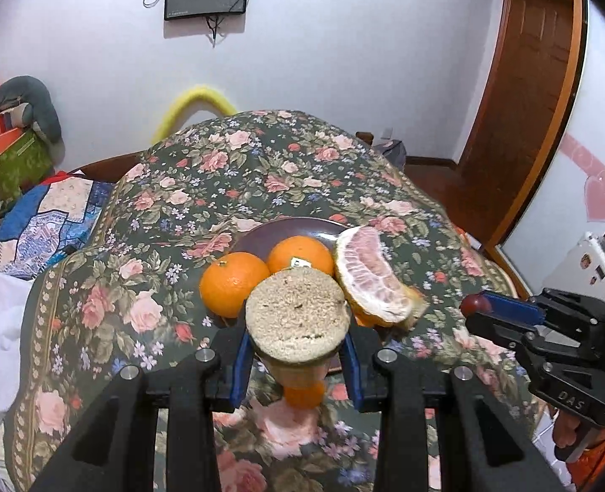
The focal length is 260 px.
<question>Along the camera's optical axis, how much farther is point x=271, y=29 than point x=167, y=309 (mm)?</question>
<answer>741</answer>
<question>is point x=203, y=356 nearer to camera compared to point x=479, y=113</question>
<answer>Yes.</answer>
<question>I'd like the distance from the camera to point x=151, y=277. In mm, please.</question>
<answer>254</answer>
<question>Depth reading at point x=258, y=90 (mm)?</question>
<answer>1213</answer>
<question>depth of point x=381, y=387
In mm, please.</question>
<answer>67</answer>
